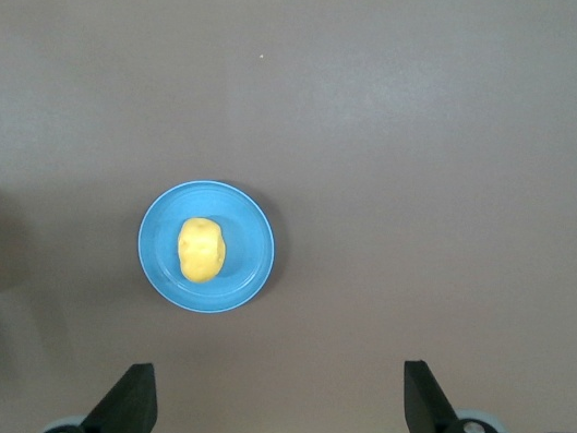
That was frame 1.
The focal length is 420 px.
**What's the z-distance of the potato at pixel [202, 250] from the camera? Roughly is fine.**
59 cm

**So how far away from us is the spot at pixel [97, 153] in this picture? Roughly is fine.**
63 cm

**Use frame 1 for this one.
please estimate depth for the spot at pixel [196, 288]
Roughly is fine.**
65 cm

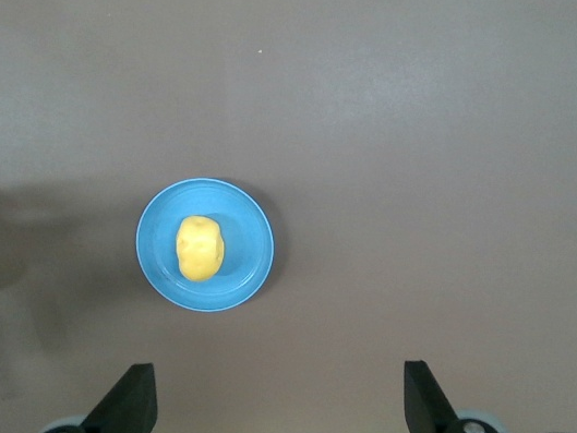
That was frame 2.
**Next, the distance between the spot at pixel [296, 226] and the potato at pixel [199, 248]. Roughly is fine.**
14 cm

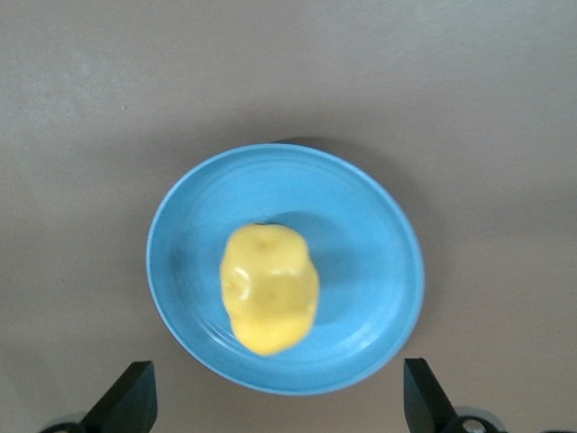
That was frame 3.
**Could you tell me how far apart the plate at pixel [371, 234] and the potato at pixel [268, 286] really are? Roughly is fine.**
8 cm

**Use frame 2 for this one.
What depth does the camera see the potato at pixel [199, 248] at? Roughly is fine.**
58 cm

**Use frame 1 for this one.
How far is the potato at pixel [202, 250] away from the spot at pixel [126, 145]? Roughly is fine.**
19 cm

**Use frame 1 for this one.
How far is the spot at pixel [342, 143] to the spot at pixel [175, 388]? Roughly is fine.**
47 cm

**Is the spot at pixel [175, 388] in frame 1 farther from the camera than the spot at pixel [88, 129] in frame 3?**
yes

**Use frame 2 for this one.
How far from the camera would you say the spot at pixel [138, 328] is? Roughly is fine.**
67 cm

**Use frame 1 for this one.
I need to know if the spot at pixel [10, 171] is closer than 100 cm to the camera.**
yes

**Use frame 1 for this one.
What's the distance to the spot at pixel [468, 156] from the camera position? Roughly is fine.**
60 cm

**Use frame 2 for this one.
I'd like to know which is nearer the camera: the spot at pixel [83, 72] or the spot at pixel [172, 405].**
the spot at pixel [83, 72]

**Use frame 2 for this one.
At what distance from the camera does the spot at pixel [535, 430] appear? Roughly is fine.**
67 cm

